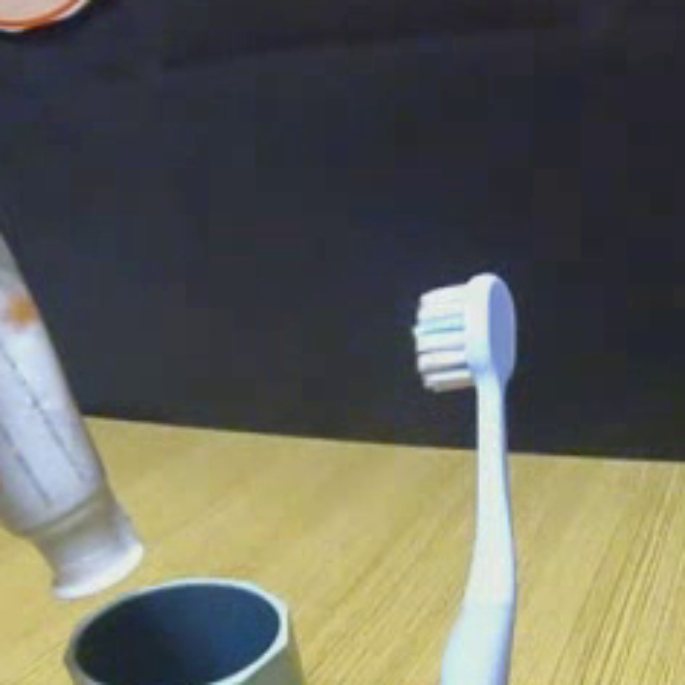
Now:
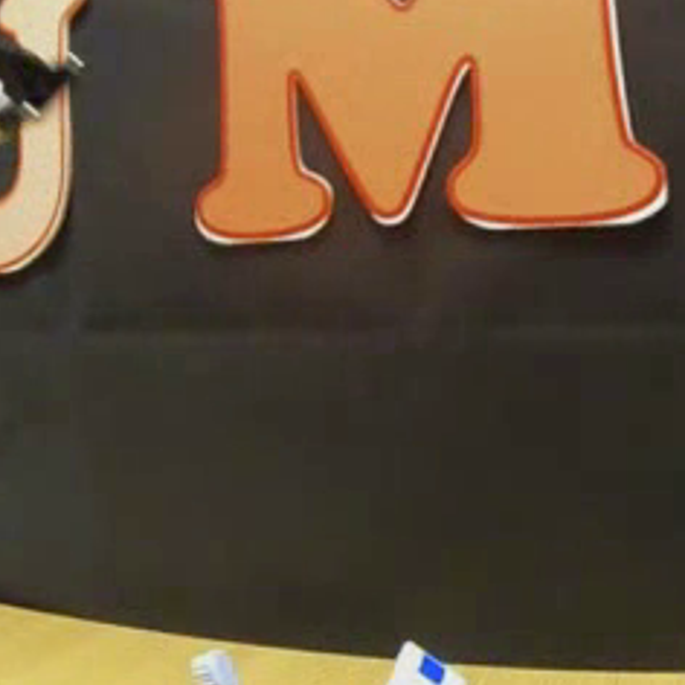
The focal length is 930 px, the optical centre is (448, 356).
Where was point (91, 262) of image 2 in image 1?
out of view
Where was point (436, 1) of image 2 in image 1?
out of view
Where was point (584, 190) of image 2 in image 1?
out of view
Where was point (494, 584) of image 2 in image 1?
out of view
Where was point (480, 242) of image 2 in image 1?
out of view
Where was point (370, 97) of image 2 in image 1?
out of view
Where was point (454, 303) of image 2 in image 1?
out of view
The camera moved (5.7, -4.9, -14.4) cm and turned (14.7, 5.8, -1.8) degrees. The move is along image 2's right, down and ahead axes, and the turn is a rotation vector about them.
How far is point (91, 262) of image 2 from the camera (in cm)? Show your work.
Match in image 1: out of view, so can't triangulate
Depth: about 77.5 cm
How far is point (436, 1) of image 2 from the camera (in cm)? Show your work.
Match in image 1: out of view, so can't triangulate
Depth: about 62.0 cm
